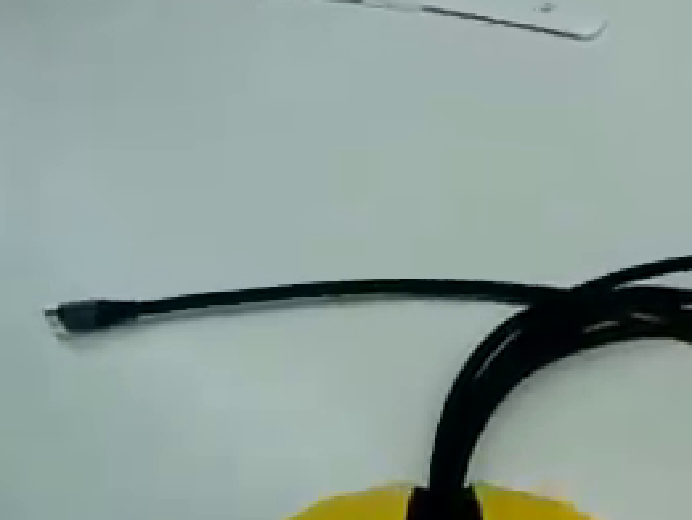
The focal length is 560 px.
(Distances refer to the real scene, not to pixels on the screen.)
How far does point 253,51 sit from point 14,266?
0.676ft

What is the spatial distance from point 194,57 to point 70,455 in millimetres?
286

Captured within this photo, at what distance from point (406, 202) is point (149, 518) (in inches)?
5.57

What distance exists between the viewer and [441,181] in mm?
216

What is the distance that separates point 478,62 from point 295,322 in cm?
19.5

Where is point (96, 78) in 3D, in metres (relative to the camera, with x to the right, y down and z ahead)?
(-0.186, -0.128, 0.365)

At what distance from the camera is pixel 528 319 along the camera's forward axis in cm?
15.6

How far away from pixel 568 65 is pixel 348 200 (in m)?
0.160

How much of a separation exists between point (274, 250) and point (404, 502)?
0.384ft

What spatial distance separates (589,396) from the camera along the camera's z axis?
5.46 inches

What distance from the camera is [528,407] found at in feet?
0.462

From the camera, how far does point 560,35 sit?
31.0cm

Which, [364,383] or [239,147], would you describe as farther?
[239,147]

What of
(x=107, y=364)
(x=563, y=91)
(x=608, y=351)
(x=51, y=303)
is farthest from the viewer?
(x=563, y=91)

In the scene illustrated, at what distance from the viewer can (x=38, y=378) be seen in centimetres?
17.3

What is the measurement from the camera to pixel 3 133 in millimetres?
332

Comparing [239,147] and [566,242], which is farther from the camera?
[239,147]

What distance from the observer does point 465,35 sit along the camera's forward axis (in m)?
0.322

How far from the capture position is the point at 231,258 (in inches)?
7.93

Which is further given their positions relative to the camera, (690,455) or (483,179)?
(483,179)

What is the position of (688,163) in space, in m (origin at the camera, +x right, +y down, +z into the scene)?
(0.144, -0.041, 0.204)

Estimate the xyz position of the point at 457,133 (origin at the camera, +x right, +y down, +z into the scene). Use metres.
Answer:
(0.048, -0.056, 0.239)

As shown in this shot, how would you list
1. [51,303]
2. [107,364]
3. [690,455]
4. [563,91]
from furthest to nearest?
[563,91]
[51,303]
[107,364]
[690,455]
